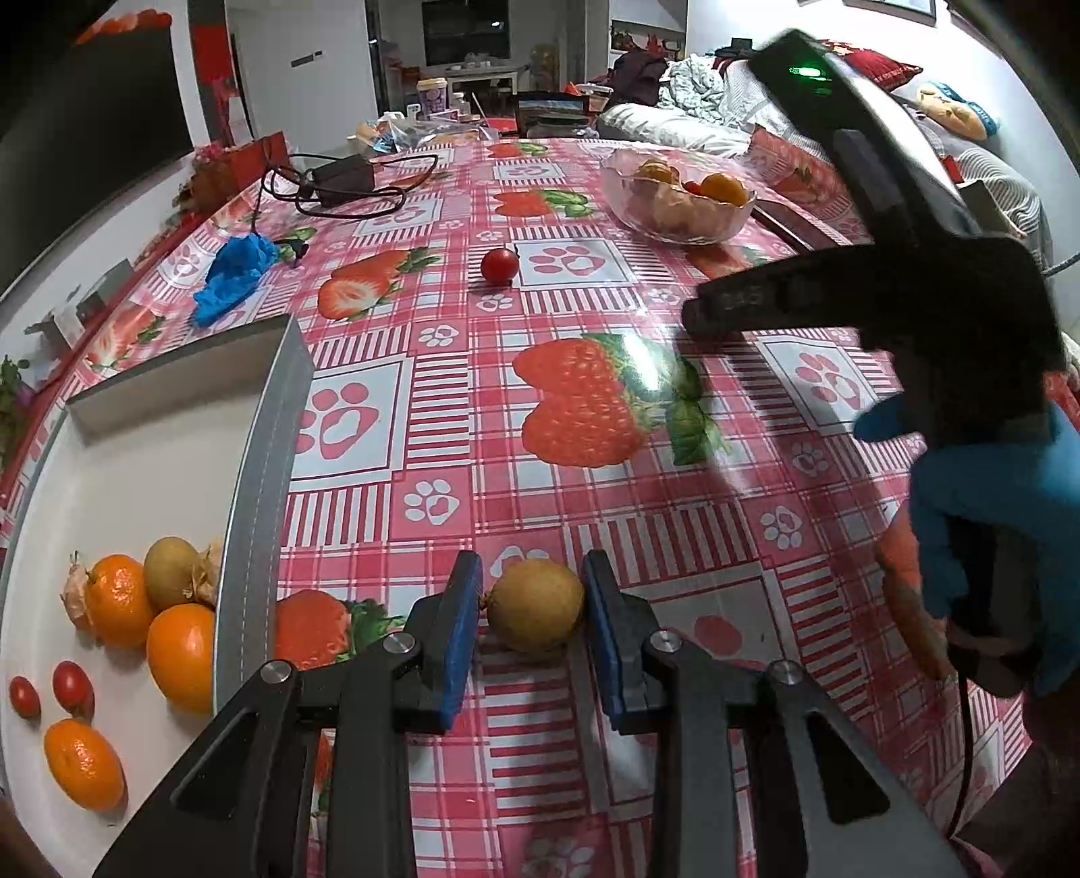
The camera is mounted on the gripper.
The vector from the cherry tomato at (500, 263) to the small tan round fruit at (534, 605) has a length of 18.6 centimetres.
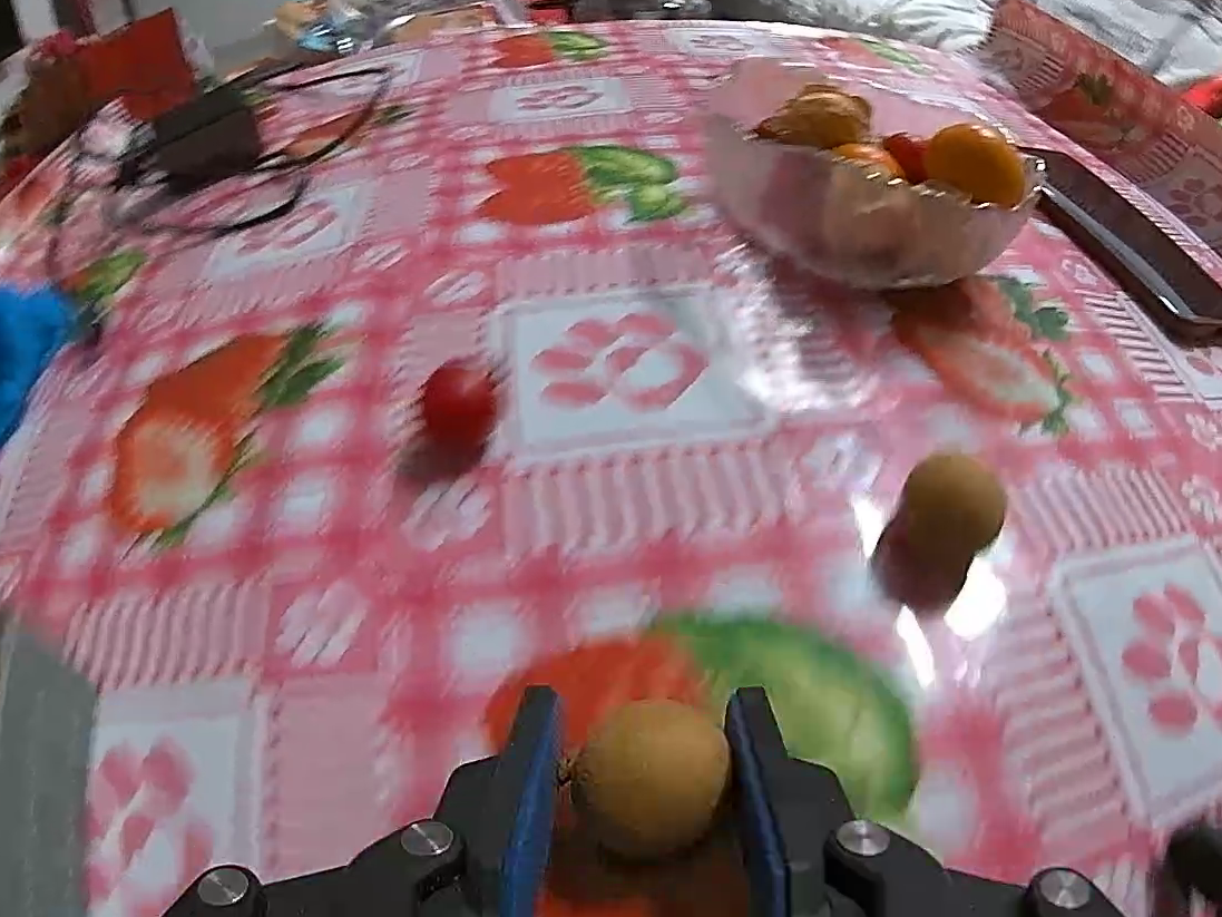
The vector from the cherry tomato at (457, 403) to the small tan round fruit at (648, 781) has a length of 9.9 centimetres.
